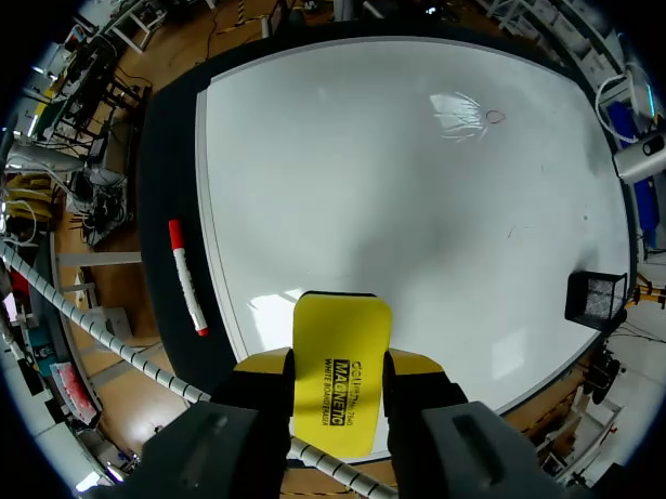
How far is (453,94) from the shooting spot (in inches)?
8.38

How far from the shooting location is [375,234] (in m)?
0.219

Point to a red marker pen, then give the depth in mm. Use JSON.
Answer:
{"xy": [184, 276], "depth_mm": 226}

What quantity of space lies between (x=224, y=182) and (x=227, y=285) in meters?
0.114

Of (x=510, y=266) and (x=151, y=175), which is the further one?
(x=151, y=175)

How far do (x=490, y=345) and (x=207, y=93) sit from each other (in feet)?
1.651

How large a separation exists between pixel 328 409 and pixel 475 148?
28.8 cm

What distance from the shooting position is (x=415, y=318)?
21.6 centimetres

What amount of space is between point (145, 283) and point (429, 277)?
36.6cm

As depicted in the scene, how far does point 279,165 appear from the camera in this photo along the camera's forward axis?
225 millimetres

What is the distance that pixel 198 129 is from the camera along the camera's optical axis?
0.232m

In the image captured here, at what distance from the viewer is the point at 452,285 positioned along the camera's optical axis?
21.4 cm

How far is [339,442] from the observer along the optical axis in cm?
9.1

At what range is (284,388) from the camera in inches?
2.89

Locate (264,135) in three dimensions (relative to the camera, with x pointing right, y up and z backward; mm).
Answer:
(-77, 128, -226)

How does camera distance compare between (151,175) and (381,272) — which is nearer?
(381,272)

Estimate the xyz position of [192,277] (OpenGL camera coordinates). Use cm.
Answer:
(-16.9, -3.3, -23.6)
